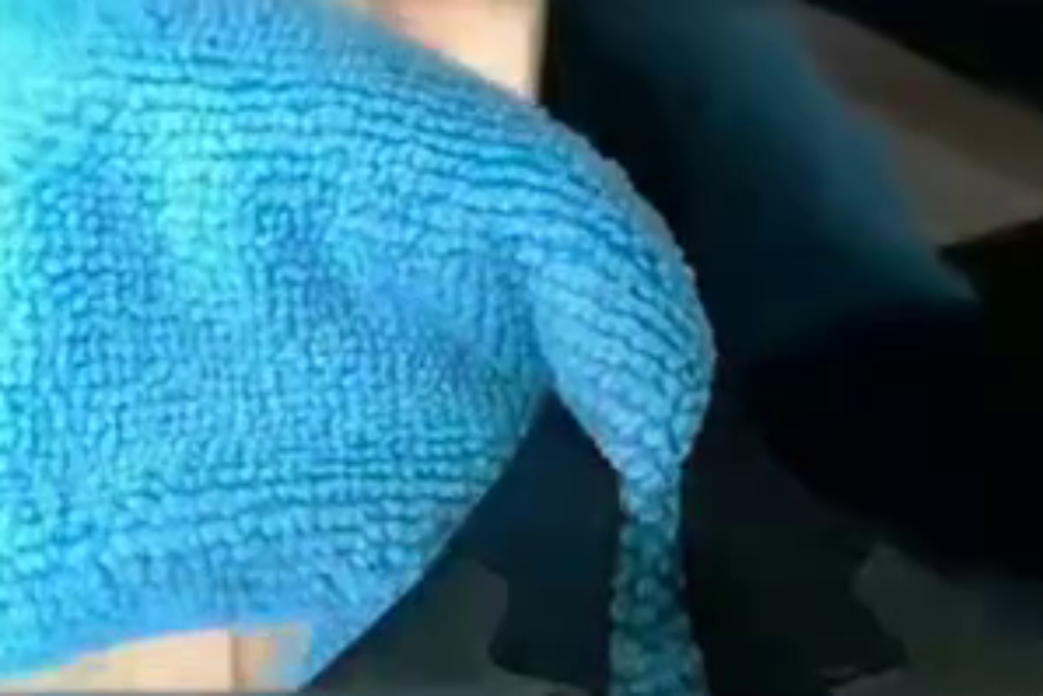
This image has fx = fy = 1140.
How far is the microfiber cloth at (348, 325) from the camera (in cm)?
10.6
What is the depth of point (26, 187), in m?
0.108
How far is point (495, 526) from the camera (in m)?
0.076
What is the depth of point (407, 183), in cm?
10.3
